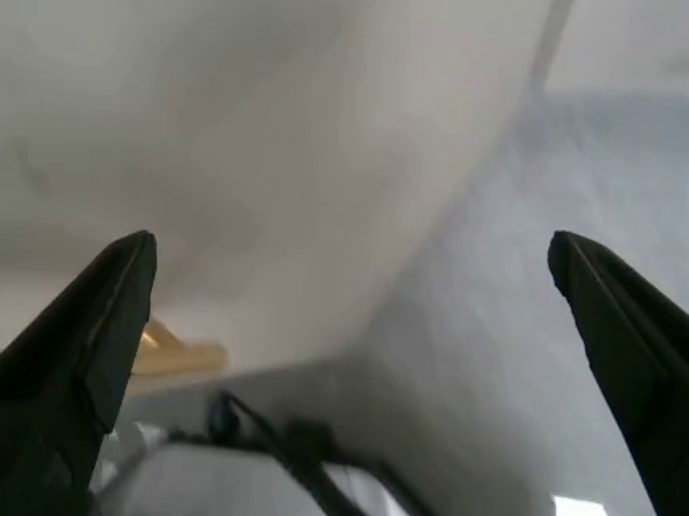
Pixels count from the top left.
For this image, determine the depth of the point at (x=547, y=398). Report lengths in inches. about 26 in
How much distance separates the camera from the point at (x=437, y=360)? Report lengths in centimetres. about 70 cm
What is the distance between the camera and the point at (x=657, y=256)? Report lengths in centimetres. about 67 cm
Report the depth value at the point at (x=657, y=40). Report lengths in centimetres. about 49 cm
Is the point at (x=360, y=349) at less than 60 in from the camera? yes
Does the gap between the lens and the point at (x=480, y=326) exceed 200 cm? no
